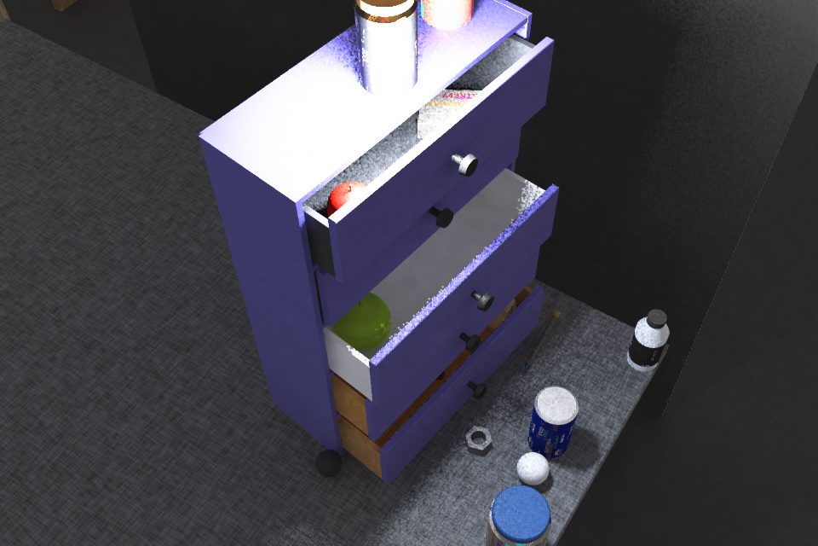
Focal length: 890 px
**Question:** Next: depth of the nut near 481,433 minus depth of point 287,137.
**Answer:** approximately 0.43 meters

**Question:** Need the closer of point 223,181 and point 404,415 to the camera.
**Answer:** point 223,181

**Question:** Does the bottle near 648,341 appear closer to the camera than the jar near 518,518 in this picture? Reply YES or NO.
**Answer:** NO

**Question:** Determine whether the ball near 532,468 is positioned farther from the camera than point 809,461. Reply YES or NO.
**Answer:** NO

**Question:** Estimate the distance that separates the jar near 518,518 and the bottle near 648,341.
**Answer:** approximately 0.40 meters

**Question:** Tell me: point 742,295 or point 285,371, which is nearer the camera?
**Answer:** point 285,371

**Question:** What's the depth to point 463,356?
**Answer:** approximately 1.52 meters

